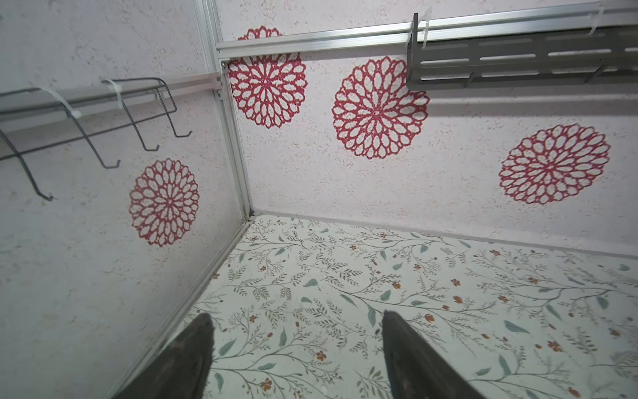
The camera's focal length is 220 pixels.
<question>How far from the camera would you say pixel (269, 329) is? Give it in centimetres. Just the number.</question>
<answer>39.8</answer>
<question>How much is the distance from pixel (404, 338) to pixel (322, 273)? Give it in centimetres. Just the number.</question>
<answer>43.0</answer>
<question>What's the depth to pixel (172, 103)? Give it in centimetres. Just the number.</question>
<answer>44.6</answer>
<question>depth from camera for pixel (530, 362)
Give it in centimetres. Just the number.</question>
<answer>33.0</answer>
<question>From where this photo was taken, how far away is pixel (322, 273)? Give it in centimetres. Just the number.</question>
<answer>48.9</answer>
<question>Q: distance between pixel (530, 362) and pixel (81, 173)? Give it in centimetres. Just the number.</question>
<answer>70.5</answer>
